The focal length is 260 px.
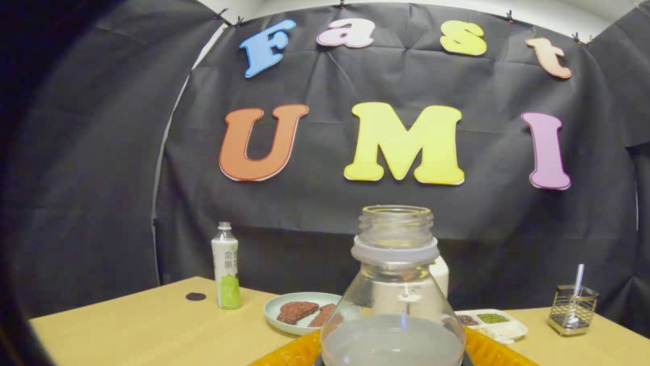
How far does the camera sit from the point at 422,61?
2.578ft

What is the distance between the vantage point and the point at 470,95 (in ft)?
2.321

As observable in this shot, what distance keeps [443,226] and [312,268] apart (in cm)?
37.3

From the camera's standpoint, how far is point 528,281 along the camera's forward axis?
0.498 metres

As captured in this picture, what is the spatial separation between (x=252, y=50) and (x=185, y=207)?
0.766 meters

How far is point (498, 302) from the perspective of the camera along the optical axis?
1.672 feet

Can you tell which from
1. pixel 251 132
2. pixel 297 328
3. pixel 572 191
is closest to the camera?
pixel 297 328

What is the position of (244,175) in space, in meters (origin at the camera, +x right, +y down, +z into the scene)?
(-0.259, -0.035, 0.803)

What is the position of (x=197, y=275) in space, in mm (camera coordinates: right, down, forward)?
(-466, 329, 775)

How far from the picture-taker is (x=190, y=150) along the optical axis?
0.855 m

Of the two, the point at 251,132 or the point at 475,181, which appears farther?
the point at 251,132

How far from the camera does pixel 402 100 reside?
75.6 cm

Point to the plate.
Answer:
[273, 312]

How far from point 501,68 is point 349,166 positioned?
70.7cm

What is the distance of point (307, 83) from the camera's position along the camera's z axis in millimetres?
853

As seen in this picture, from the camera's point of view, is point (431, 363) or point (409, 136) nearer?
point (431, 363)

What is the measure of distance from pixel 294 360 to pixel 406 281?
0.068 meters

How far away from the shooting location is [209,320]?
42.1 cm

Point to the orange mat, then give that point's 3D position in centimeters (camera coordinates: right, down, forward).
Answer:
(509, 365), at (6.8, 8.2, 5.8)
